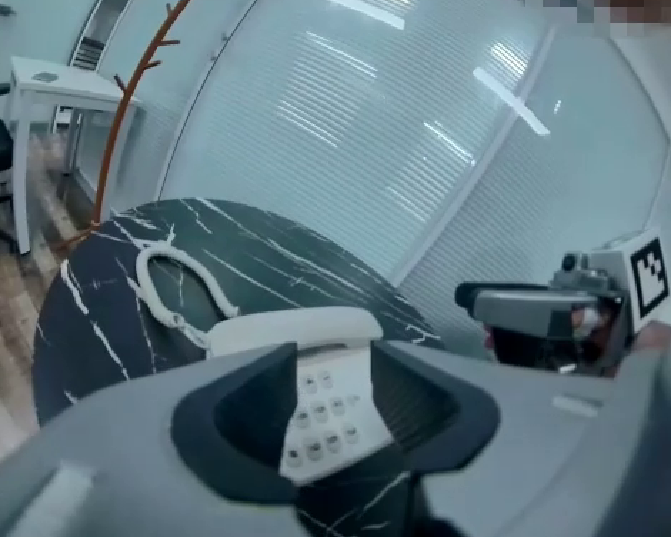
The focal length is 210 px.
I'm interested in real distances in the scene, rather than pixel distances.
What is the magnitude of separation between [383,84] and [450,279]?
31.63 inches

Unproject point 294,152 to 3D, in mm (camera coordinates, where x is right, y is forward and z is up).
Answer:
(-149, 720, 432)

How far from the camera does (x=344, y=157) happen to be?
2.350 ft

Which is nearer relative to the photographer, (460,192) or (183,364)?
(183,364)

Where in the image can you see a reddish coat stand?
(153,46)

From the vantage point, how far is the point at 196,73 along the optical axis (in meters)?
0.596

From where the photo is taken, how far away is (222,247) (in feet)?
1.271

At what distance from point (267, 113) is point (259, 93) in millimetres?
96

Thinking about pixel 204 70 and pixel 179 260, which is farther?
pixel 204 70

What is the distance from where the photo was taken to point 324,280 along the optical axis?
0.536 meters

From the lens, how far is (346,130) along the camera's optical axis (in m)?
0.678

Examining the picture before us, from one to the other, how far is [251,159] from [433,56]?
80.9cm

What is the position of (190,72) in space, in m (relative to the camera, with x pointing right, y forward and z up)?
(-0.635, 0.593, 0.848)

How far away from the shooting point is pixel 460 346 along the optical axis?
3.224 ft

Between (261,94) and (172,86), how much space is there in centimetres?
49.9

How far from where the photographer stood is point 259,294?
1.167 ft

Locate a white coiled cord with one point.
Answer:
(143,280)

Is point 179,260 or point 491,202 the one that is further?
point 491,202

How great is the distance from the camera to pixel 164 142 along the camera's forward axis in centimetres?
72.3
